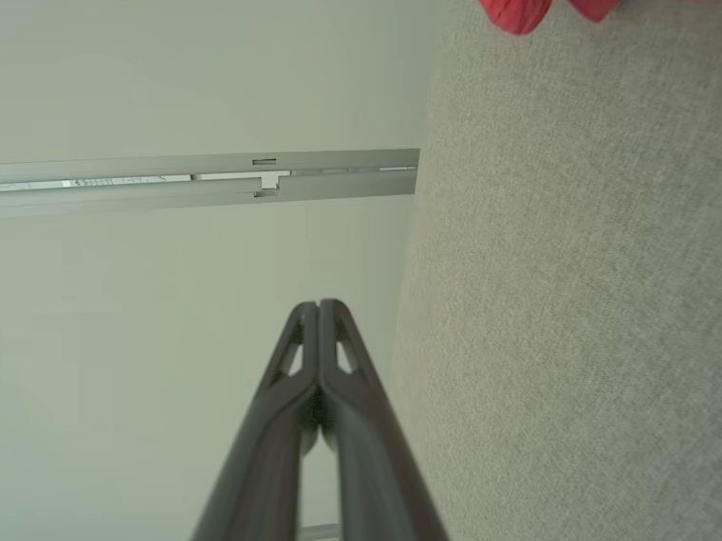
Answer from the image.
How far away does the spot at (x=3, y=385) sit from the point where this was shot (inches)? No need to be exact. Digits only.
25
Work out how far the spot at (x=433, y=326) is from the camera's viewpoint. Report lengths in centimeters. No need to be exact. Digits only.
35
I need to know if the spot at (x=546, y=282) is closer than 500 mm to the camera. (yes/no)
yes
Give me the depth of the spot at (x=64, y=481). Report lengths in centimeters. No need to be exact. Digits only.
77
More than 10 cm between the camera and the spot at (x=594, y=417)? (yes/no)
yes
